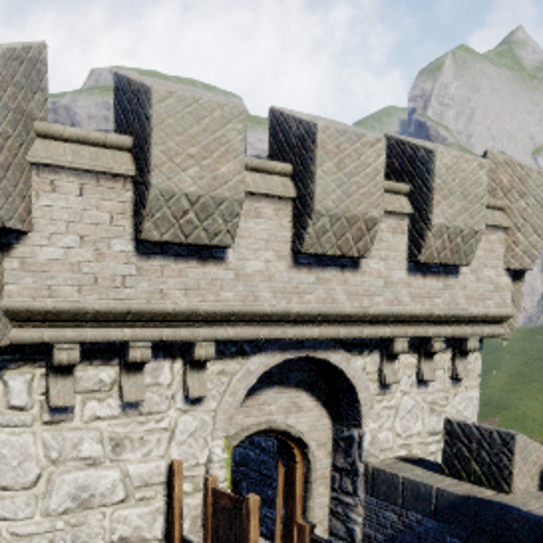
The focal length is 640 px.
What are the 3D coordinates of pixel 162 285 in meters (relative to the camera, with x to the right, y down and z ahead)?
(-1.47, 0.21, 8.43)

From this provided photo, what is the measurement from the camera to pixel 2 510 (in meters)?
7.59

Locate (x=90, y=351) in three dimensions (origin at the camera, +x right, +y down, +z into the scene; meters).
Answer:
(-2.43, 1.08, 8.31)

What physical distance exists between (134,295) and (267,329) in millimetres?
2266

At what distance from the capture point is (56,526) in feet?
26.0

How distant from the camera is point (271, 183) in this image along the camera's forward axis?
9.50m

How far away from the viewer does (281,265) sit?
378 inches

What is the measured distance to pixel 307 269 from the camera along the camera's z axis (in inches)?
390

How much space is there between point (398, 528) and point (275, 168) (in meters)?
6.20

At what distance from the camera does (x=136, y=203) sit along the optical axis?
814 centimetres

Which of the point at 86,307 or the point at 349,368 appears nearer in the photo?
the point at 86,307

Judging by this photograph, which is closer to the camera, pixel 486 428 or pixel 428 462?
pixel 486 428

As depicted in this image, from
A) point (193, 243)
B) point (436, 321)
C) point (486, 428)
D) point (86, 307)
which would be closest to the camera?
point (86, 307)

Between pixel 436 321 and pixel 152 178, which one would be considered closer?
pixel 152 178

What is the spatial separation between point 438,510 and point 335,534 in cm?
258

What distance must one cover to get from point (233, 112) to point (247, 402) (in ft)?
15.5

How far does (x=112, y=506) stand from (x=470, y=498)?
527cm

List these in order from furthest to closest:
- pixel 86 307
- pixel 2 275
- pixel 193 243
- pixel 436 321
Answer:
pixel 436 321 > pixel 193 243 > pixel 86 307 > pixel 2 275

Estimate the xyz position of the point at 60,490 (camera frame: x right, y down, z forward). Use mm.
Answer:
(-2812, 2905, 7976)

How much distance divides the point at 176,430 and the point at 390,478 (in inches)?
155

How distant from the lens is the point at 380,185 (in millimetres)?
10105

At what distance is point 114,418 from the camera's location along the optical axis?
8464mm

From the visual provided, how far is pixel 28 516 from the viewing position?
7.72 m
